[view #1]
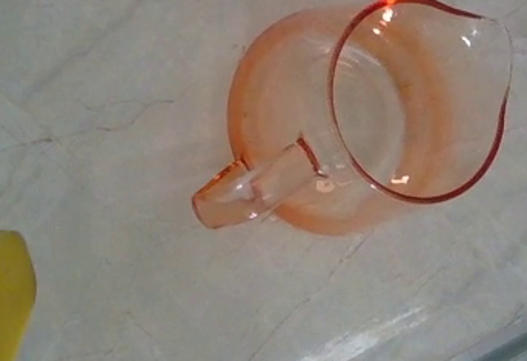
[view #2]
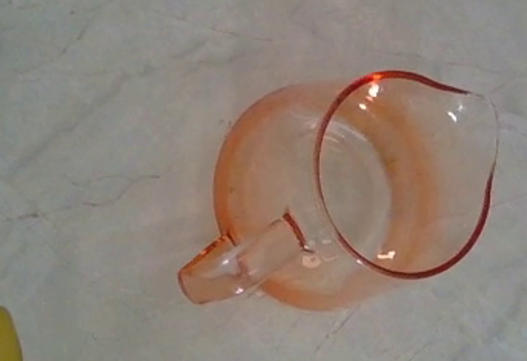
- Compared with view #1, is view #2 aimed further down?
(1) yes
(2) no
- (2)
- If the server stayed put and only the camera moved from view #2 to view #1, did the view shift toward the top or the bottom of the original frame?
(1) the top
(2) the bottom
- (2)
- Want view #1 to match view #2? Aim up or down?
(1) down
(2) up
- (2)
